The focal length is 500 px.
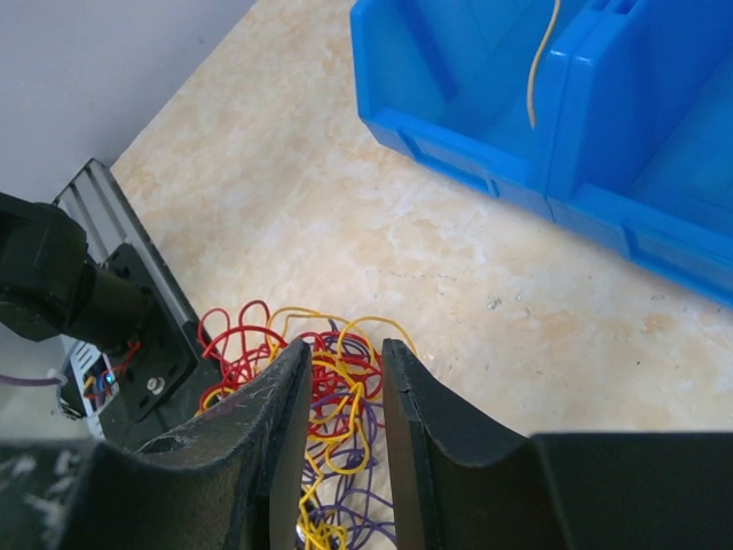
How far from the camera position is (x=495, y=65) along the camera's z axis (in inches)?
14.67

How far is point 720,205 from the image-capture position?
25.9 cm

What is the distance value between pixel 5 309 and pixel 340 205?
0.820 feet

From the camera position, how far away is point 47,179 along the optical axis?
632 mm

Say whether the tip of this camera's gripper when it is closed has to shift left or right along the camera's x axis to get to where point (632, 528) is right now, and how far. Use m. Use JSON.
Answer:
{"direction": "right", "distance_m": 0.022}

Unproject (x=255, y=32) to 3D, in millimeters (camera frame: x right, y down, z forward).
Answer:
(-131, -286, 582)

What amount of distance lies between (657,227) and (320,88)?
13.70 inches

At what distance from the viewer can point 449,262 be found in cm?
32.6

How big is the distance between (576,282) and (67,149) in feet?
2.074

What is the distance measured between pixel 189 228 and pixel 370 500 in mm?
318

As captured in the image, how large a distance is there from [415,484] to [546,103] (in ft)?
0.661

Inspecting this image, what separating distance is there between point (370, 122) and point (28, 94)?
1.554ft

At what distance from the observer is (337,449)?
0.990 ft

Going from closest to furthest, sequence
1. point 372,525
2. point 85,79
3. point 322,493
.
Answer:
1. point 372,525
2. point 322,493
3. point 85,79

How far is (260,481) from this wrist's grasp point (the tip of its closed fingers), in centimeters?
8.0

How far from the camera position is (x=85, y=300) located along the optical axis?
0.388 m

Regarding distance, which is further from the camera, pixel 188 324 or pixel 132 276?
pixel 132 276

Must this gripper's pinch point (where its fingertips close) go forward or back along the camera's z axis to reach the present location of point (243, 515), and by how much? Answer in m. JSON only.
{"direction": "back", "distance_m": 0.090}

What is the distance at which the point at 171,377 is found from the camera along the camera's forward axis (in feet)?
1.290

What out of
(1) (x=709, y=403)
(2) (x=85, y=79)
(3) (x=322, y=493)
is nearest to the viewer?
(1) (x=709, y=403)

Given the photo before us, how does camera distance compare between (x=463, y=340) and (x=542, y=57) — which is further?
(x=542, y=57)

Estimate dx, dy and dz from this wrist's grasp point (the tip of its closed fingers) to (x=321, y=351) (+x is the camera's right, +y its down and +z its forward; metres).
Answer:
(-0.021, 0.024, 0.146)

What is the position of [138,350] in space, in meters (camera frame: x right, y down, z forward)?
(-0.198, 0.065, 0.424)

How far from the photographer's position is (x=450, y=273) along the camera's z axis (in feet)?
1.059

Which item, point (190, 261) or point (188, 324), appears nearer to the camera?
point (188, 324)

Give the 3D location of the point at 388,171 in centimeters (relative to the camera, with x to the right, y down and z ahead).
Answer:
(1.7, -8.1, 38.7)

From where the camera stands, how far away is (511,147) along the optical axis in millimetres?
336
